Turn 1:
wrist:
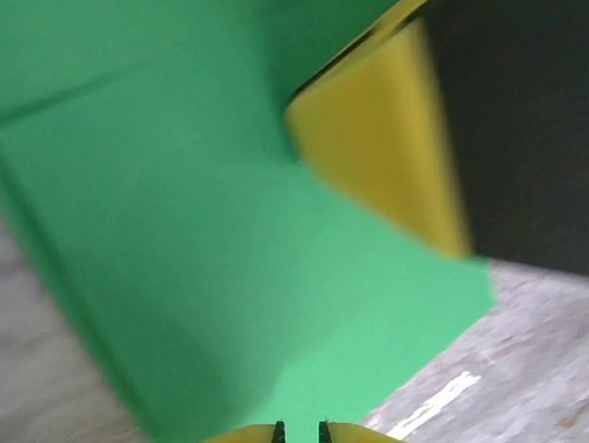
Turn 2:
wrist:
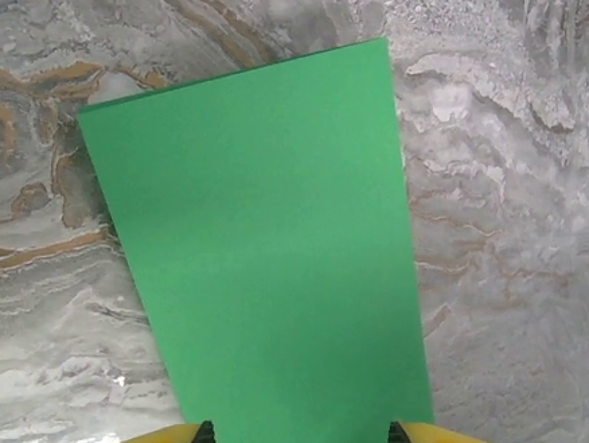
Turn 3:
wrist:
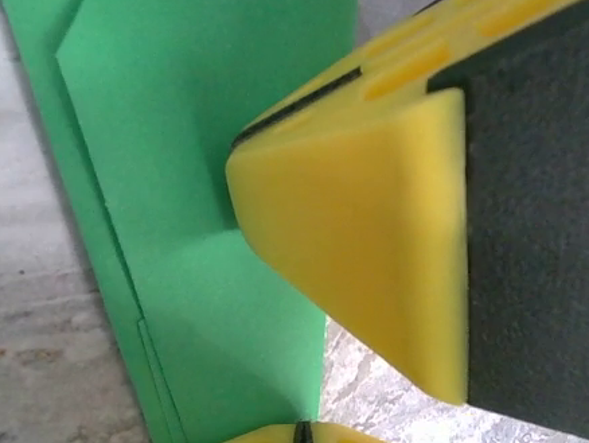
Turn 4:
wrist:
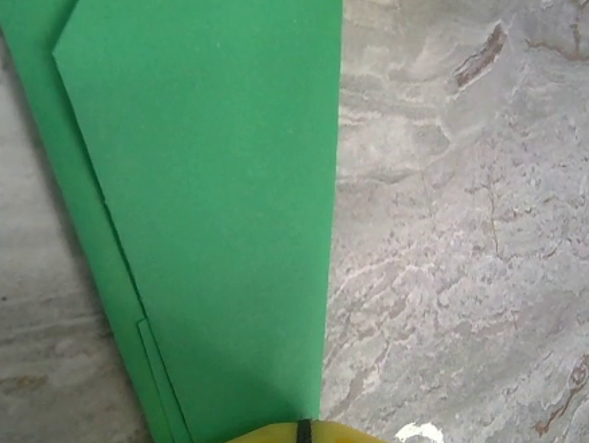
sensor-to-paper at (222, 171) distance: 7.7 centimetres
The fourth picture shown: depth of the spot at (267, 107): 8.1 centimetres
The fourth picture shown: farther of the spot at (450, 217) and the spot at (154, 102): the spot at (450, 217)
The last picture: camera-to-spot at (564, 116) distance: 15.7 centimetres
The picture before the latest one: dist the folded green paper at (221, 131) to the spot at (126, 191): 1.6 centimetres
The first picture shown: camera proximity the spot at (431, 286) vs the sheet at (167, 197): the sheet at (167, 197)
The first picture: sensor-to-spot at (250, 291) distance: 10.6 centimetres
